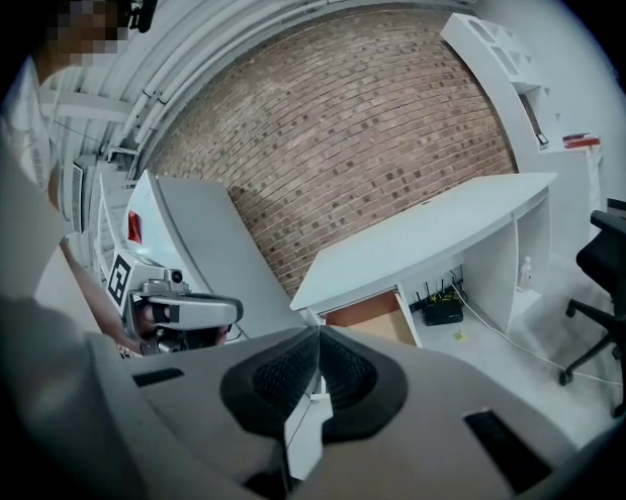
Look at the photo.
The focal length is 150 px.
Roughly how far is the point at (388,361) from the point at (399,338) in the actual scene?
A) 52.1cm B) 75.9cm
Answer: A
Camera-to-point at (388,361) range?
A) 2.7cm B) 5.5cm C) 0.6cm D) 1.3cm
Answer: B
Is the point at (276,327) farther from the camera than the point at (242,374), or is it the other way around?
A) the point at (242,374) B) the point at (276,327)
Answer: B
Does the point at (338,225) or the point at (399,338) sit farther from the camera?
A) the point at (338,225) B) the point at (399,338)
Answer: A
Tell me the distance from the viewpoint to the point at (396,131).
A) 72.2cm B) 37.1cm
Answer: A
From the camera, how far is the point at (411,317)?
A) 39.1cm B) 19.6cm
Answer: A
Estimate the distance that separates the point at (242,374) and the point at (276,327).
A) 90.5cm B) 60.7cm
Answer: A
